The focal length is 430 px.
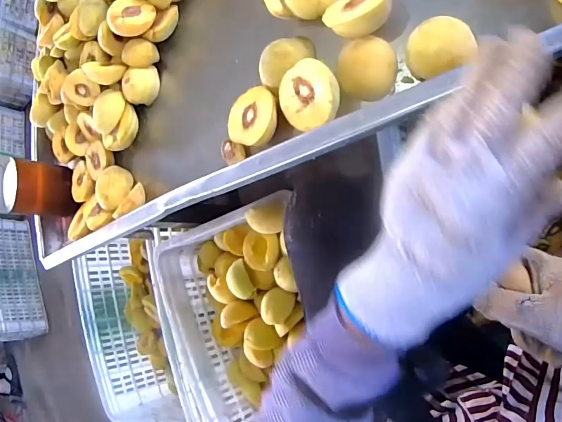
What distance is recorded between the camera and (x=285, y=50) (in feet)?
1.471

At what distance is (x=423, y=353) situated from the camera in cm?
29.0

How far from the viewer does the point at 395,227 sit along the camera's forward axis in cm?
23.9

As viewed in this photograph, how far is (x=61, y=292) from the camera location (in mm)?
1629

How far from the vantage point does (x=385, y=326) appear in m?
0.237

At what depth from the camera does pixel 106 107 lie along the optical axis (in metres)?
0.623

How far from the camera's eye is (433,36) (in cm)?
34.8

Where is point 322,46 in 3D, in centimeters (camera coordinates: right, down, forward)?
(4.6, -19.5, 49.0)

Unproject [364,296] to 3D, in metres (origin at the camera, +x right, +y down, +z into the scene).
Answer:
(0.046, 0.050, 0.245)

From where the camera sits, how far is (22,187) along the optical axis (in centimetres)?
68.0

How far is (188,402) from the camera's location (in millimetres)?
788

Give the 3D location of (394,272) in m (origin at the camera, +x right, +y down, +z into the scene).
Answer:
(0.062, 0.036, 0.237)

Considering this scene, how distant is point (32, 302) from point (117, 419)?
3.433 ft
